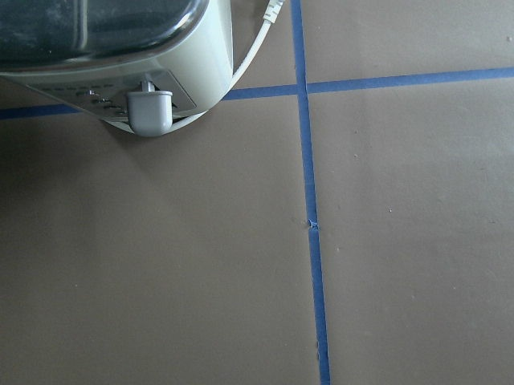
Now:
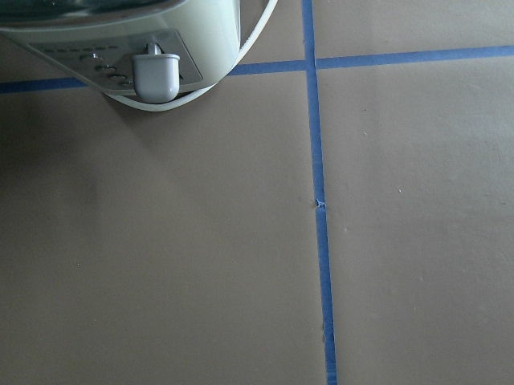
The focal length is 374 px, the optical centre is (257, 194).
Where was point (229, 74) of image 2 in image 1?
[222, 99]
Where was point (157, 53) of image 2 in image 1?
[150, 90]
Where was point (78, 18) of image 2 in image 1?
[77, 63]
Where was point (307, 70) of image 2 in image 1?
[298, 95]
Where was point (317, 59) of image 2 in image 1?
[308, 84]
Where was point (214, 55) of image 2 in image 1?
[206, 86]
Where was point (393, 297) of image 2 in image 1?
[386, 315]
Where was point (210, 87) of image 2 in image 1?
[203, 112]
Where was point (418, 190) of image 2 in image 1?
[409, 210]
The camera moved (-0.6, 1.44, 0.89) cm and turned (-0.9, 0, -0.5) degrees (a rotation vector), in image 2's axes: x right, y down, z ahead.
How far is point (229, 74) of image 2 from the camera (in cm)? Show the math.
Match in image 1: (222, 99)
Lens distortion: small
Corrected for the turn = (222, 99) rotated by (0.9, 0, 0.5) degrees = (223, 92)
Parallax in y = 92 − 74 = 18 px
Pixels from centre = 92 − 194 = -102 px
Depth = (focal length × move down − pixels from centre × move ahead) / parallax = (374 × 1.44 − (-102) × 0.89) / 18 = (538.56 − (-90.78)) / 18 = 629.34 / 18 = 35.0 cm
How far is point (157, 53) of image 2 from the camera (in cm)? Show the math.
Match in image 1: (150, 90)
Lens distortion: small
Corrected for the turn = (150, 90) rotated by (0.9, 0, 0.5) degrees = (150, 83)
Parallax in y = 83 − 53 = 30 px
Pixels from centre = 83 − 194 = -111 px
Depth = (focal length × move down − pixels from centre × move ahead) / parallax = (374 × 1.44 − (-111) × 0.89) / 30 = (538.56 − (-98.79)) / 30 = 637.35 / 30 = 21.2 cm
